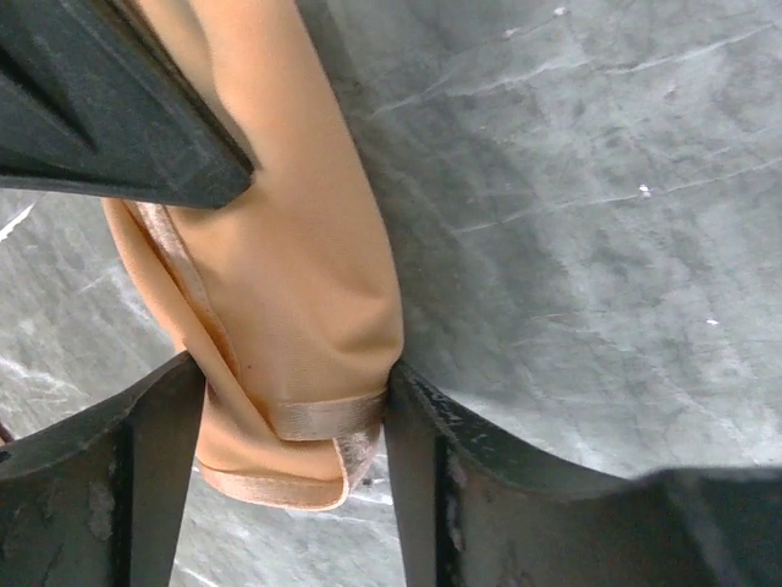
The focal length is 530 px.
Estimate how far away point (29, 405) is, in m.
0.266
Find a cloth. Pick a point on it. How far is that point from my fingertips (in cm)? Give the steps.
Where the fingertips would meet: at (291, 359), depth ≈ 14.9 cm
Cloth: at (265, 274), depth ≈ 11.7 cm
Ahead = object depth - fingertip depth = 11.7 - 14.9 = -3.2 cm
Right of the fingertips ≈ -0.4 cm
Down from the fingertips ≈ -2.2 cm
Total distance = sqrt(ahead^2 + right^2 + down^2) = sqrt((-3.2)^2 + (-0.4)^2 + (-2.2)^2) = 3.9 cm
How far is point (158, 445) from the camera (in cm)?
10.5
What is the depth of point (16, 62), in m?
0.103
